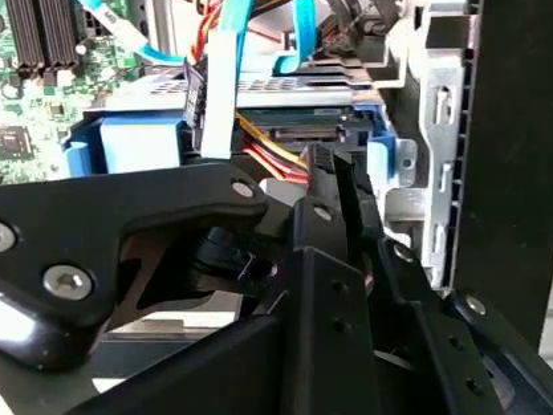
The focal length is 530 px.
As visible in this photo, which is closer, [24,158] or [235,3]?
[235,3]

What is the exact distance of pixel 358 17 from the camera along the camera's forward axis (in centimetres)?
24.4

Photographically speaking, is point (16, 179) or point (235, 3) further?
point (16, 179)

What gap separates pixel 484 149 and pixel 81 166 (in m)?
0.134

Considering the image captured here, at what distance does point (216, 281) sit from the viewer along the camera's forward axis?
0.112 m

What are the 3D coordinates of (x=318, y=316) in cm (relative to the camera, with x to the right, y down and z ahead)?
(0.7, 1.8, 8.4)

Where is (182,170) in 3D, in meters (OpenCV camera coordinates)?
(-0.020, -0.008, 0.112)

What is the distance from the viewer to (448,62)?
0.156 meters

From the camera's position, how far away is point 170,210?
0.099m

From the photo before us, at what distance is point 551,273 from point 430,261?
40 mm

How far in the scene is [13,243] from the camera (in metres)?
0.075

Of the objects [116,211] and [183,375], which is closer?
[183,375]

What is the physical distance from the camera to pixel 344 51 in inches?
11.18

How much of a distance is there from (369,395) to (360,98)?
0.437ft

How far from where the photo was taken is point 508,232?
0.556 feet

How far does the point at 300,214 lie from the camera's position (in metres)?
0.117

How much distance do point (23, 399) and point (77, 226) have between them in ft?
0.091
